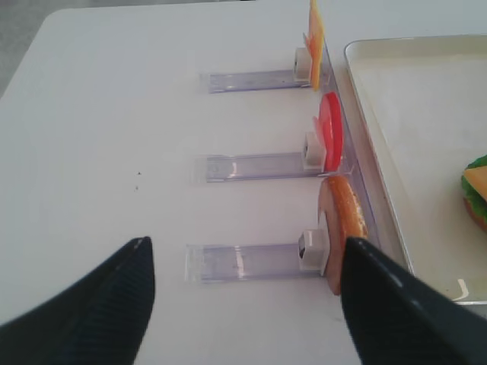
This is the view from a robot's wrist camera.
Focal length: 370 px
Left or right: which way must the jaws travel to line up with the cheese located at column 475, row 176?

Right.

Does the TCP fall short of the cheese located at column 475, row 176 after 10 centimetres along its heading?

Yes.

